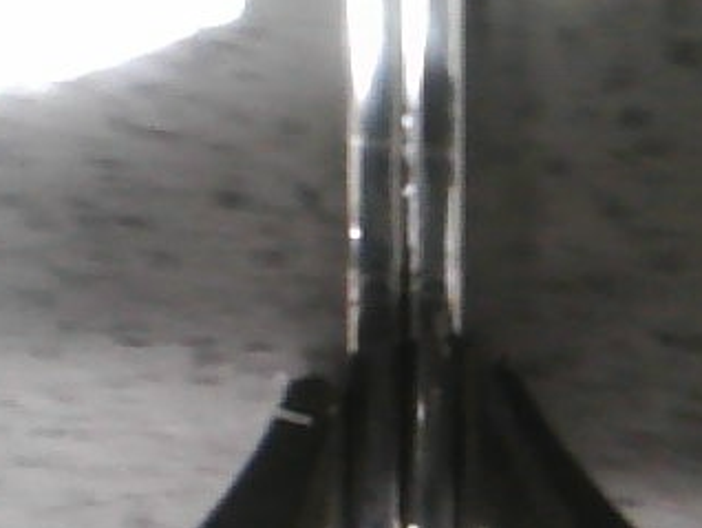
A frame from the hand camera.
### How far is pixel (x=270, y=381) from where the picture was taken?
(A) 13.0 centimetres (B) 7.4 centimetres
(A)

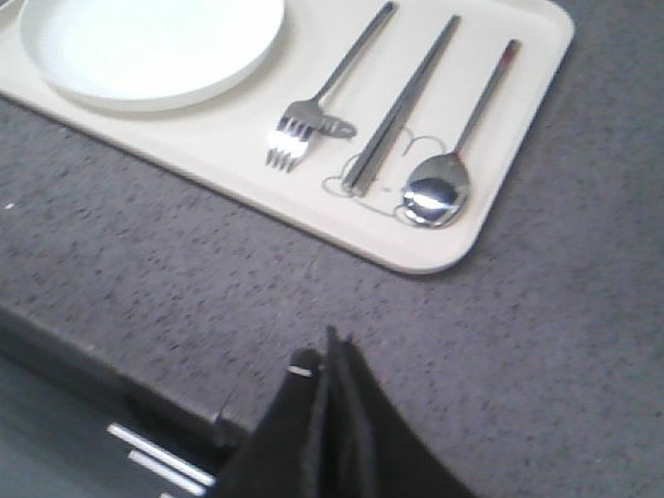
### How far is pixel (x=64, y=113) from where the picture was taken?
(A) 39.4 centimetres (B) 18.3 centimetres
(A)

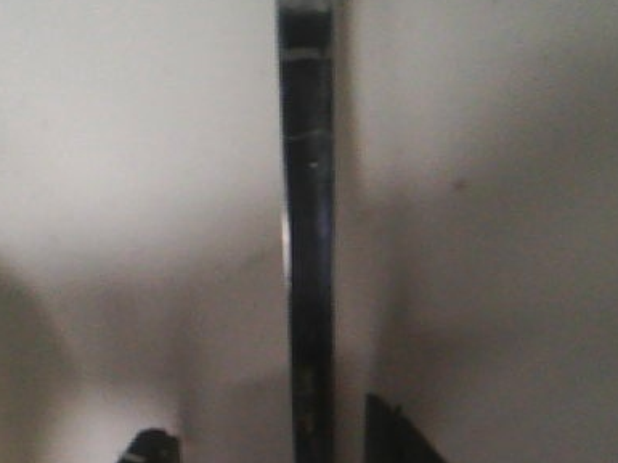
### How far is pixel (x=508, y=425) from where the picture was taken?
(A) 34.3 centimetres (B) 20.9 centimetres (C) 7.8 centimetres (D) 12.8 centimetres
(D)

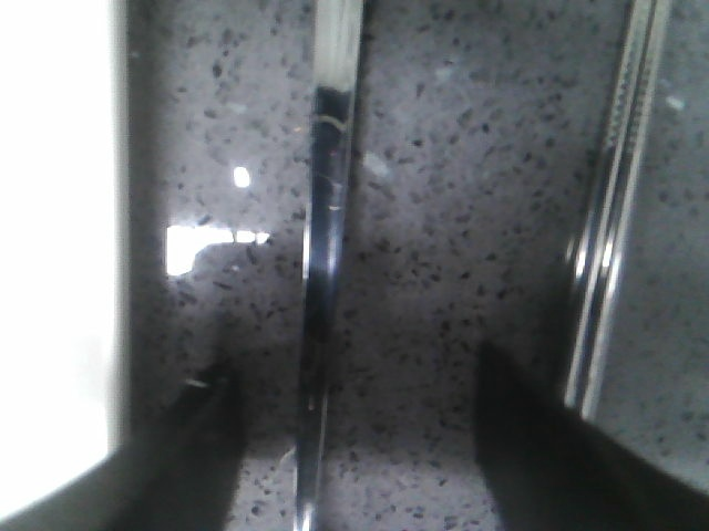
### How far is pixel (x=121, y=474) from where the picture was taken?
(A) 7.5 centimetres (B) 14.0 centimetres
(A)

